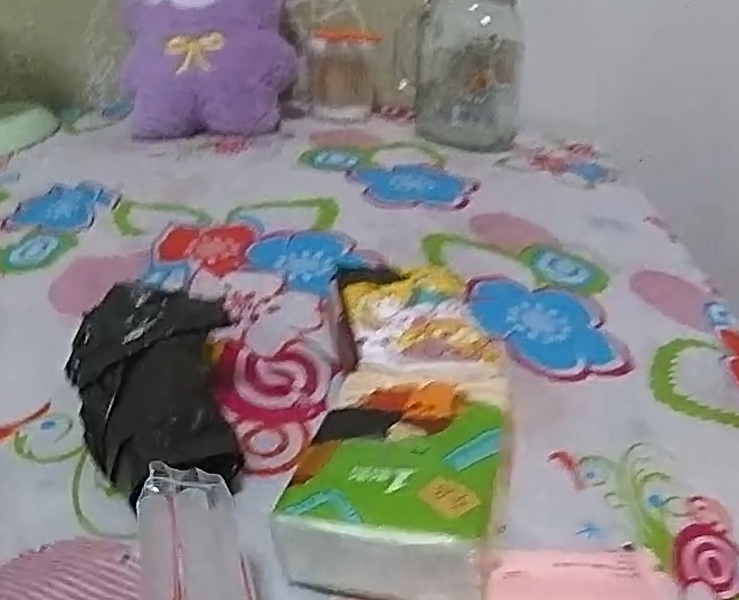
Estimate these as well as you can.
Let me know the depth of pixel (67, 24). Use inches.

24.1

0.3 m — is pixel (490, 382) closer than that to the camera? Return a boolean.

true

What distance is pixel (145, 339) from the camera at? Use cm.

20.8

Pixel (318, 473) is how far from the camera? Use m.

0.167

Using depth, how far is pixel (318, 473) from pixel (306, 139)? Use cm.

39.9

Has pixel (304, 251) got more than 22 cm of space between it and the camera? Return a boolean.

true

